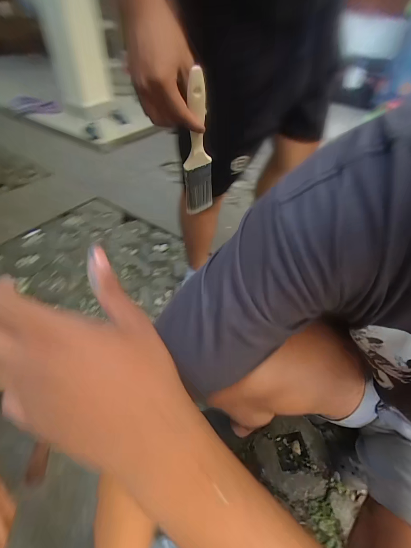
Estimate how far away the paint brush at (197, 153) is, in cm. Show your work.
Opposite edges: (193, 65), (198, 213)
Real span across the line of sight ≈ 24.1 cm
Span in pixels = √((198 - 193)² + (213 - 65)²) = 148 px
Focal length ≈ 260 px
Depth = focal length × real span / span in pixels = 260 × 24.1 / 148 = 42.3 cm
